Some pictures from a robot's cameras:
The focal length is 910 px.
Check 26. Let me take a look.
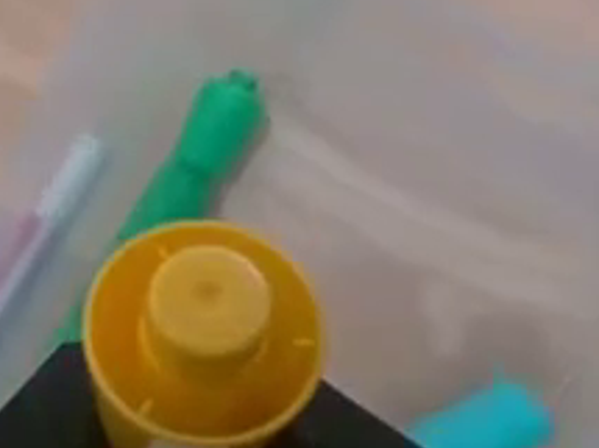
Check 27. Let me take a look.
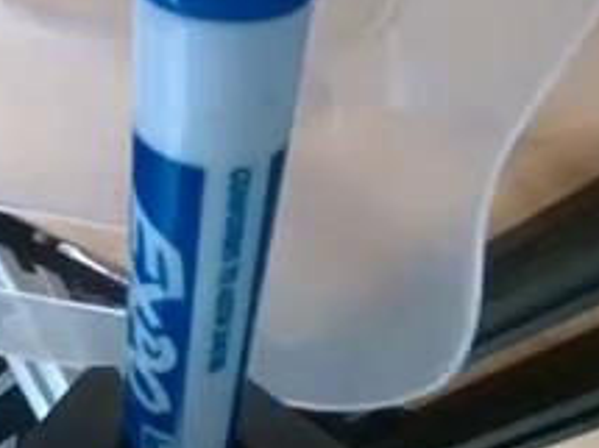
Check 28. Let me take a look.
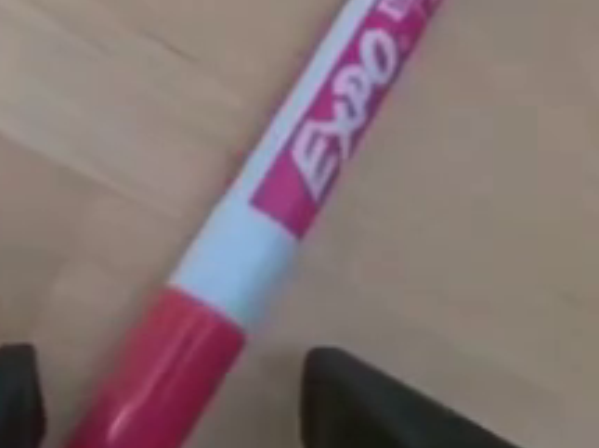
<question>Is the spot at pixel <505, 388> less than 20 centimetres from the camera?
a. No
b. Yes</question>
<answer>b</answer>
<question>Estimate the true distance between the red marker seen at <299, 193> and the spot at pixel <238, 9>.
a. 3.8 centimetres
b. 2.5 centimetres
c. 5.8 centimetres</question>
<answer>b</answer>
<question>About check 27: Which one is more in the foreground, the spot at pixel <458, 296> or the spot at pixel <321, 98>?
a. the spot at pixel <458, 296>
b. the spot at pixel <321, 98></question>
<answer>a</answer>
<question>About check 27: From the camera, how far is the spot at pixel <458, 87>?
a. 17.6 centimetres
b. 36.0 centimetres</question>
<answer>a</answer>
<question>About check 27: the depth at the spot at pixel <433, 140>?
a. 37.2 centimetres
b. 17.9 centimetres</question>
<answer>b</answer>
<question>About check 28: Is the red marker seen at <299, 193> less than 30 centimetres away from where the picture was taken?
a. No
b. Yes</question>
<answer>b</answer>
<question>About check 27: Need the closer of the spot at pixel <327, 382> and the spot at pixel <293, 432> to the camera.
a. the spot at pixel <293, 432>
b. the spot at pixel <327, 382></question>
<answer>a</answer>
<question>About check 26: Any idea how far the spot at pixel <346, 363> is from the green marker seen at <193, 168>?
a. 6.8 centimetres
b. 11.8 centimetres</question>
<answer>a</answer>
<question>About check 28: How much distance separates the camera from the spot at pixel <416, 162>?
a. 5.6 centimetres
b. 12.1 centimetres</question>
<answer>b</answer>
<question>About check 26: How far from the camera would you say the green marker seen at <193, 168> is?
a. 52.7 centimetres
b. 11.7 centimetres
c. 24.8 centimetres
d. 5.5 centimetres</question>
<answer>c</answer>
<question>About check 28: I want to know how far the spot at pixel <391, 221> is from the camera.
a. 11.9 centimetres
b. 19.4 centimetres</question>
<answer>a</answer>
